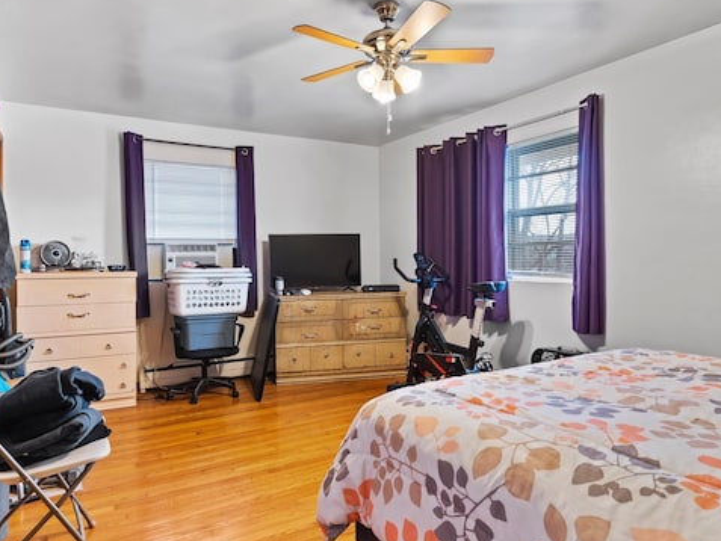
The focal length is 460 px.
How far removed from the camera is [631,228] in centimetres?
291

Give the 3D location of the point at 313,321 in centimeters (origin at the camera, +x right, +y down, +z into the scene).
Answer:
(-44, 46, 427)

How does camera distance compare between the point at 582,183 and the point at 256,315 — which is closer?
the point at 582,183

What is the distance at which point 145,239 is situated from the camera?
3953 mm

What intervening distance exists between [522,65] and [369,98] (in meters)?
1.16

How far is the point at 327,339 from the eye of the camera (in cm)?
432

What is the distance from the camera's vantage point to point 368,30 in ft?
8.09

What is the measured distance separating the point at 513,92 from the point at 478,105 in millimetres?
335

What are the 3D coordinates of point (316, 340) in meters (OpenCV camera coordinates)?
(-0.41, 0.64, 4.29)

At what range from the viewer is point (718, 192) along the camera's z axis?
2.51m

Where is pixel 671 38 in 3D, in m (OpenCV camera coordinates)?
(1.76, -1.32, 2.62)

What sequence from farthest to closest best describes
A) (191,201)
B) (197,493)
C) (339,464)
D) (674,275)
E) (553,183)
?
(191,201), (553,183), (674,275), (197,493), (339,464)

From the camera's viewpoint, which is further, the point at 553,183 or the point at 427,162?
the point at 427,162

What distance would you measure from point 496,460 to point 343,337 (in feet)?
10.8

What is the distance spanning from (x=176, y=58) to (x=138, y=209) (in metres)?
1.56

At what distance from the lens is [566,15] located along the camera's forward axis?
2.35 metres

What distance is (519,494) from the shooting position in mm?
1024

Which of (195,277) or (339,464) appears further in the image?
(195,277)

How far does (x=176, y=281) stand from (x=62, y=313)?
81 cm

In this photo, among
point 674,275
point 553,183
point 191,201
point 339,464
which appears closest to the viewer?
point 339,464

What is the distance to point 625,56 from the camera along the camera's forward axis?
113 inches

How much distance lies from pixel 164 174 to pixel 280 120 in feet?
3.83

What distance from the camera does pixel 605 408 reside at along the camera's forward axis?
54.1 inches
